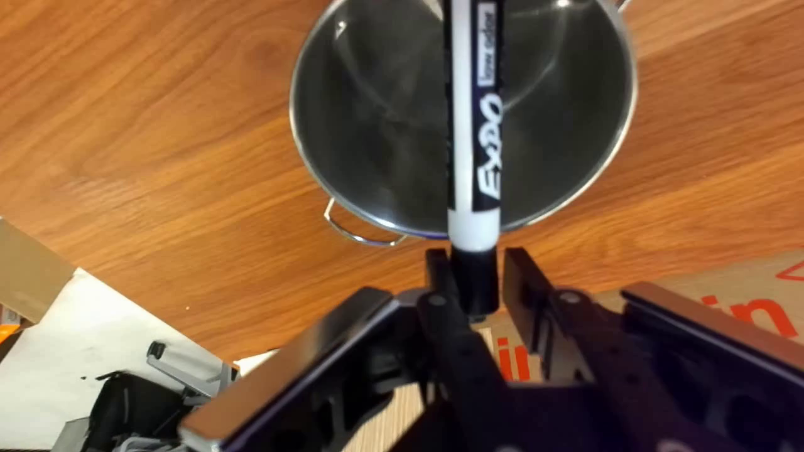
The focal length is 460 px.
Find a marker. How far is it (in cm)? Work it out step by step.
Pixel: (476, 150)
Opposite edges: (449, 161), (501, 160)
Size in the image = sqrt((501 - 449)^2 + (161 - 160)^2) = 52 px
True size: about 1.5 cm
Distance = focal length * true size / size in the image = 460 * 1.5 / 52 = 13.3 cm
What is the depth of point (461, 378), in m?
0.088
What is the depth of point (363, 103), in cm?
17.9
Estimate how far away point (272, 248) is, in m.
0.290
